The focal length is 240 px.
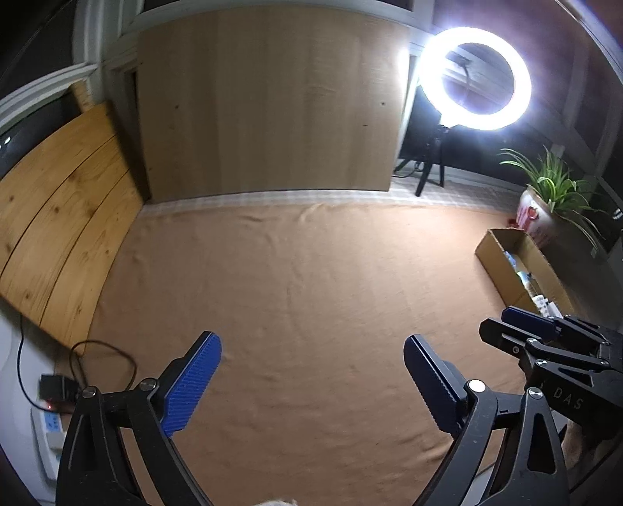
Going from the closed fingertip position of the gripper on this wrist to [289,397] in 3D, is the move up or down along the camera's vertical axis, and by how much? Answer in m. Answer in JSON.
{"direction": "down", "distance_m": 0.114}

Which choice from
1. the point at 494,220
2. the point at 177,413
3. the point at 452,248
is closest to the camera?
the point at 177,413

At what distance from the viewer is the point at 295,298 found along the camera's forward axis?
32.6 cm

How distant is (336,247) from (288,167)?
0.686 feet

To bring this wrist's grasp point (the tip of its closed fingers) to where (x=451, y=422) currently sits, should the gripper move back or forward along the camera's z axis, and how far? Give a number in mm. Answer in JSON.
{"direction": "back", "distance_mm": 72}

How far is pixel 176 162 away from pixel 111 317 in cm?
32.8

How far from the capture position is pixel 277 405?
0.231 m

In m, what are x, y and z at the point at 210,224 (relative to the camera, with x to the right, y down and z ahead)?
(-0.188, -0.074, 0.409)

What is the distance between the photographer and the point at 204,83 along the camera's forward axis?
1.046ft

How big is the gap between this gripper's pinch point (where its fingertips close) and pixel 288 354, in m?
0.163

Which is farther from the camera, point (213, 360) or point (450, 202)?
point (450, 202)

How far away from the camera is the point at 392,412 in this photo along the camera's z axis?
0.757 feet

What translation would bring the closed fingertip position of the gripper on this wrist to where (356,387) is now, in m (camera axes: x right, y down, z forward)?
(0.052, 0.109, 0.121)

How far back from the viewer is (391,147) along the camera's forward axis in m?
0.467

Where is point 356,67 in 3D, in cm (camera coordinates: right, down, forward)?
(8.7, -38.6, 34.4)

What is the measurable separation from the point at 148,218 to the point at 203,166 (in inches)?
6.34

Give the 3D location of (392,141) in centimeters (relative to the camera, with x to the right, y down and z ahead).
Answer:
(17.6, -27.2, 45.8)

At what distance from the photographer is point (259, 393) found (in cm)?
23.8

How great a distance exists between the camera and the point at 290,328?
0.970 feet

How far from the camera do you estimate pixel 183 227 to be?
40.0 cm

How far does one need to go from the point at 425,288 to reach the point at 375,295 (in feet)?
0.299

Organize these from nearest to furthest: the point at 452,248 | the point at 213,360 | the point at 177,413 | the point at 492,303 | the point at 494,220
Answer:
1. the point at 177,413
2. the point at 213,360
3. the point at 492,303
4. the point at 452,248
5. the point at 494,220

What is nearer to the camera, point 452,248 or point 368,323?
point 368,323

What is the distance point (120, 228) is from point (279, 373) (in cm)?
41.1

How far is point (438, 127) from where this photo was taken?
0.453 m

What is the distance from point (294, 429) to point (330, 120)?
51.1 cm

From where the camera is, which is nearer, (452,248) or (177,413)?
(177,413)
